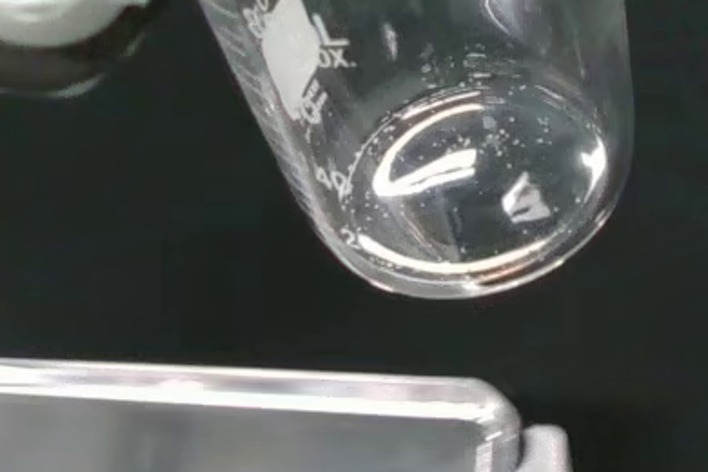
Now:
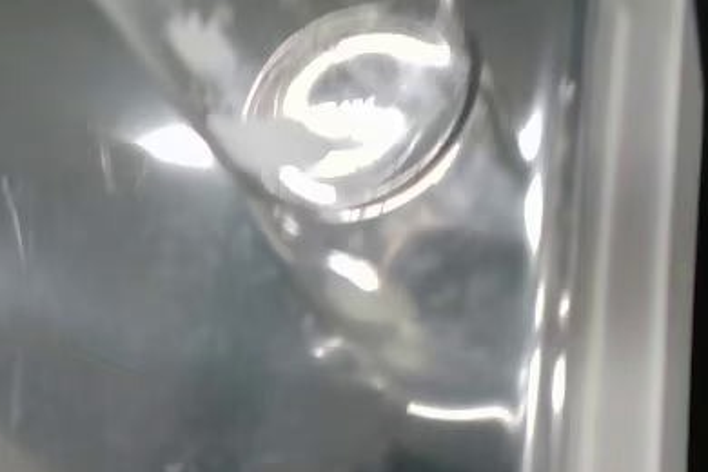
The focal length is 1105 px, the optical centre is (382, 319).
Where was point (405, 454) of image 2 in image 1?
out of view
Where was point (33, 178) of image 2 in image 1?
out of view
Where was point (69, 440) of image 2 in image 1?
out of view
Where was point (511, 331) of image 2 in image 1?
out of view
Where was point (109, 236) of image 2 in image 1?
out of view
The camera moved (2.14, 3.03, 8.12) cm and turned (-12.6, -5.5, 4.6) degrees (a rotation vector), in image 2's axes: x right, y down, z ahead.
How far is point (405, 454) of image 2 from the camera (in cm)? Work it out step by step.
Same point in image 1: out of view, so can't triangulate
Depth ~ 16.7 cm
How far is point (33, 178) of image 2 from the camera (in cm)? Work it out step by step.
Same point in image 1: out of view, so can't triangulate
Depth ~ 21.5 cm
